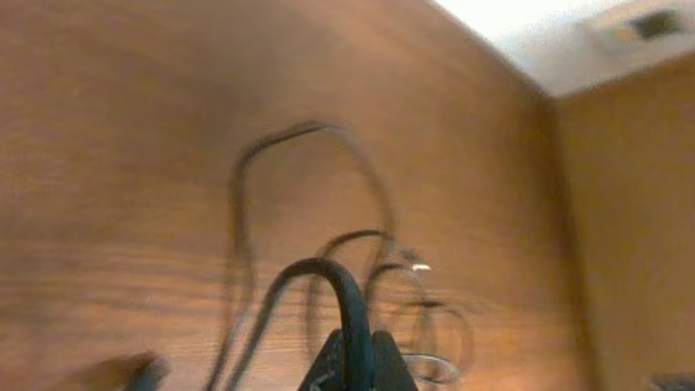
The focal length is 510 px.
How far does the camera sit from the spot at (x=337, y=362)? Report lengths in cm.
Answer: Estimated at 8.0 cm.
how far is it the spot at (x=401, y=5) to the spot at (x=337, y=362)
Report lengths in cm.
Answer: approx 60.3 cm
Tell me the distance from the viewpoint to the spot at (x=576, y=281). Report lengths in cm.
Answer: Around 85.0 cm.
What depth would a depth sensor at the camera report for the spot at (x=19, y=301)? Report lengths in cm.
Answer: Its depth is about 26.0 cm.
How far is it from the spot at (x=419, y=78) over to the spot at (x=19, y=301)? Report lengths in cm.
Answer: Close to 47.4 cm.
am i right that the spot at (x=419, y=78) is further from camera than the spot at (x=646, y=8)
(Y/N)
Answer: N
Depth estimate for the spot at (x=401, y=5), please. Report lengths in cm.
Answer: Roughly 61.8 cm.
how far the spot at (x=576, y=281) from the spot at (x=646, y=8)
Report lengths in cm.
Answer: Looks like 45.1 cm.
